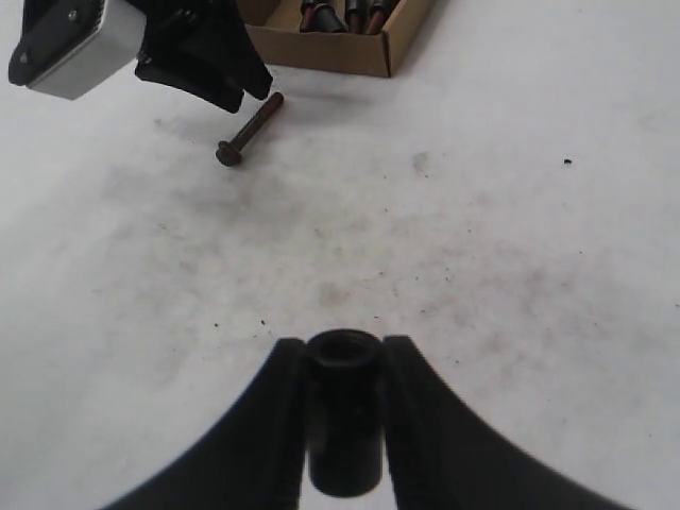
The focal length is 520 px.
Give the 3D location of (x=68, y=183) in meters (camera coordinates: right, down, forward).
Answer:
(-0.214, -0.038, 0.415)

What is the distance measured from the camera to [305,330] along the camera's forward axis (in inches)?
11.57

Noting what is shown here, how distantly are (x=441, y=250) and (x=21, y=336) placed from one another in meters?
0.273

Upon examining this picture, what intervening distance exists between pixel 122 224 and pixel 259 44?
0.178 m

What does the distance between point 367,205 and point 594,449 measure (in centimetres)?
17.8

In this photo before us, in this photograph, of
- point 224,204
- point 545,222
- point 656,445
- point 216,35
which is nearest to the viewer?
point 656,445

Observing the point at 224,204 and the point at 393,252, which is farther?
the point at 224,204

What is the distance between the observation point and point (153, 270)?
34.5cm

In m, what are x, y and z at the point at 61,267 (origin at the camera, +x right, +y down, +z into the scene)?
(-0.194, 0.024, 0.366)

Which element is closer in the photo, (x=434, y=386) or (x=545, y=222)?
(x=434, y=386)

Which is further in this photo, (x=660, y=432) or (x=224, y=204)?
(x=224, y=204)

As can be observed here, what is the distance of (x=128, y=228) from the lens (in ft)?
1.219

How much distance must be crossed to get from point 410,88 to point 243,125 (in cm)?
13.0

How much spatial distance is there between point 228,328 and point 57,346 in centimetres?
11.4

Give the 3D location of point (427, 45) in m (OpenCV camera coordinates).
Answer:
(0.068, -0.144, 0.405)

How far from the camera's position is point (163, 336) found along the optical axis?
0.314 metres

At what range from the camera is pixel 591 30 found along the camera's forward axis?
371mm

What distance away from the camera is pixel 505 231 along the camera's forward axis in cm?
29.9

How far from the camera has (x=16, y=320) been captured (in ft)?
1.146

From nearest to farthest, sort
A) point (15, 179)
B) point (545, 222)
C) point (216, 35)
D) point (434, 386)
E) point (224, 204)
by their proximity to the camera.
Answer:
point (434, 386) < point (545, 222) < point (216, 35) < point (224, 204) < point (15, 179)

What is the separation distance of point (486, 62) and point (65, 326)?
33.8cm

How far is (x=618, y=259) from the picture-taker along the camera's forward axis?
0.274 m

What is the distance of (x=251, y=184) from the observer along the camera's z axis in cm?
36.8
